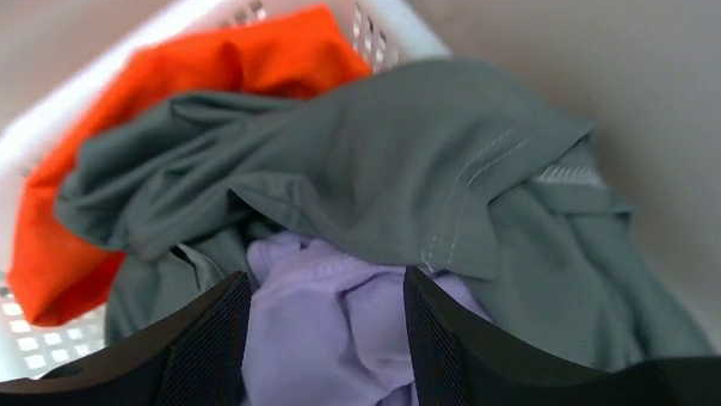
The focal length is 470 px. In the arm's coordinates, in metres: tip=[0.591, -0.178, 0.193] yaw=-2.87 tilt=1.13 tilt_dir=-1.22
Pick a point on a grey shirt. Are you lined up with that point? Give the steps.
Grey shirt: pixel (363, 155)
Where the gripper would land if it went straight down: (338, 287)
Error right in the picture ≈ 0.009 m
Error up in the picture ≈ 0.051 m
Picture right, in the arm's axes = (cos(yaw), sin(yaw)) = (cos(-2.87), sin(-2.87)) = (-0.963, -0.268)
Picture up, in the arm's axes = (-sin(yaw), cos(yaw)) = (0.268, -0.963)
Move = error right * picture right + error up * picture up = 0.009 * (-0.963, -0.268) + 0.051 * (0.268, -0.963) = (0.005, -0.052) m
Target = tip + move = (0.591, -0.178) + (0.005, -0.052) = (0.596, -0.230) m
Length of the move = sqrt(0.005^2 + (-0.052)^2) = 0.052 m
Lined up (within 0.02 m)? 0.052 >= 0.02, so no
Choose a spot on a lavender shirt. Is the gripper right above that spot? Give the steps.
Lavender shirt: pixel (327, 346)
Where the gripper would land if it went straight down: (338, 287)
Error right in the picture ≈ -0.006 m
Error up in the picture ≈ -0.021 m
Picture right, in the arm's axes = (cos(yaw), sin(yaw)) = (cos(-2.87), sin(-2.87)) = (-0.963, -0.268)
Picture up, in the arm's axes = (-sin(yaw), cos(yaw)) = (0.268, -0.963)
Move = error right * picture right + error up * picture up = -0.006 * (-0.963, -0.268) + (-0.021) * (0.268, -0.963) = (0.000, 0.022) m
Target = tip + move = (0.591, -0.178) + (0.000, 0.022) = (0.591, -0.156) m
Length of the move = sqrt(0.000^2 + 0.022^2) = 0.022 m
Lined up (within 0.02 m)? 0.022 >= 0.02, so no
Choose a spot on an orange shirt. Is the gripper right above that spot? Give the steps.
Orange shirt: pixel (196, 72)
Where the gripper would land if it went straight down: (338, 287)
Error right in the picture ≈ -0.075 m
Error up in the picture ≈ 0.110 m
Picture right, in the arm's axes = (cos(yaw), sin(yaw)) = (cos(-2.87), sin(-2.87)) = (-0.963, -0.268)
Picture up, in the arm's axes = (-sin(yaw), cos(yaw)) = (0.268, -0.963)
Move = error right * picture right + error up * picture up = -0.075 * (-0.963, -0.268) + 0.110 * (0.268, -0.963) = (0.102, -0.086) m
Target = tip + move = (0.591, -0.178) + (0.102, -0.086) = (0.693, -0.264) m
Length of the move = sqrt(0.102^2 + (-0.086)^2) = 0.133 m
Lined up (within 0.02 m)? 0.133 >= 0.02, so no
